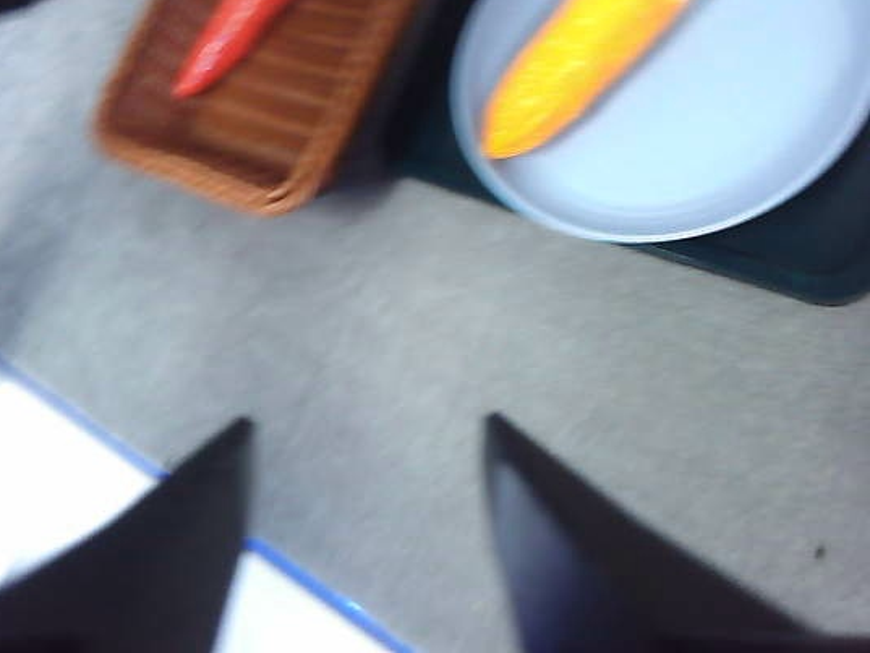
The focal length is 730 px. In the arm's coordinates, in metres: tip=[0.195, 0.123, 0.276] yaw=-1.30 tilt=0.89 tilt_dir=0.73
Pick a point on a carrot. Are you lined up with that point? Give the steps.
Carrot: at (247, 5)
Spot straight below the gripper: (633, 526)
Offset right in the picture ~ -0.187 m
Offset up in the picture ~ 0.320 m
Picture right, in the arm's axes = (cos(yaw), sin(yaw)) = (cos(-1.30), sin(-1.30)) = (0.267, -0.964)
Picture up, in the arm's axes = (-sin(yaw), cos(yaw)) = (0.964, 0.267)
Move = offset right * picture right + offset up * picture up = -0.187 * (0.267, -0.964) + 0.320 * (0.964, 0.267) = (0.259, 0.266) m
Target = tip + move = (0.195, 0.123) + (0.259, 0.266) = (0.454, 0.389) m
Distance to move = sqrt(0.259**2 + 0.266**2) = 0.371 m
Lined up (within 0.02 m)? 0.371 >= 0.02, so no
